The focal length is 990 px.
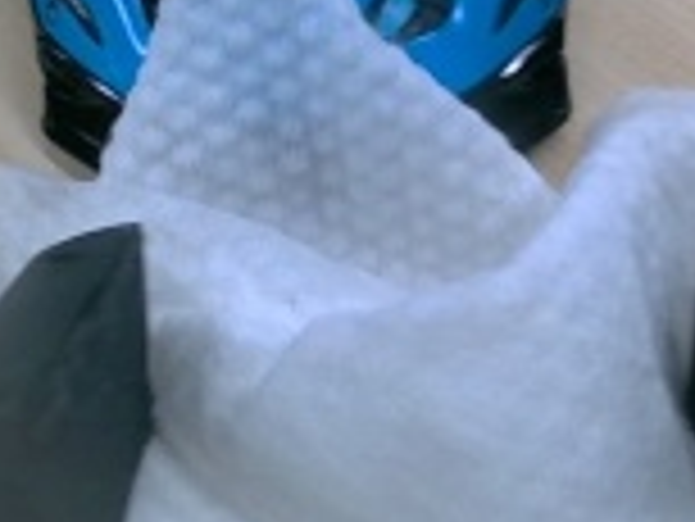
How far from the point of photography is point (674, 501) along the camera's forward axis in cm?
7.9

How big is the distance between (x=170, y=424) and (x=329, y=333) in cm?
1.7

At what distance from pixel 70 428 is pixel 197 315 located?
0.021 meters

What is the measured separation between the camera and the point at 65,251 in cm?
8.7

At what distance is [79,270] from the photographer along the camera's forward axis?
8.4 centimetres

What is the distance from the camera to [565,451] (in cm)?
7.9

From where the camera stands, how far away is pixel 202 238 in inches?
3.68

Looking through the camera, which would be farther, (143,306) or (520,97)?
(520,97)

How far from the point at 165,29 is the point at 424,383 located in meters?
0.042

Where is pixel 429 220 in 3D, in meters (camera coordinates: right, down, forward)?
(0.008, -0.004, 0.093)

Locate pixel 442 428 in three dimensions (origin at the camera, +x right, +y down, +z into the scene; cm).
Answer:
(0.8, 1.4, 8.0)

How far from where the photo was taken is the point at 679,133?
9.9 cm

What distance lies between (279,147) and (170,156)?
0.42 inches

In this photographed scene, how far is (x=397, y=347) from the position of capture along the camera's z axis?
8.5 cm

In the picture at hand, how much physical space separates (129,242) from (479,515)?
38 mm

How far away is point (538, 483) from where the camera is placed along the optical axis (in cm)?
7.8

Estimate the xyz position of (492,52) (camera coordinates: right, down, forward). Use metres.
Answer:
(0.017, -0.024, 0.113)

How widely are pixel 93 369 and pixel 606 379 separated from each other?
0.042m

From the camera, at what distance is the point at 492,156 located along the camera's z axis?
9.4 cm
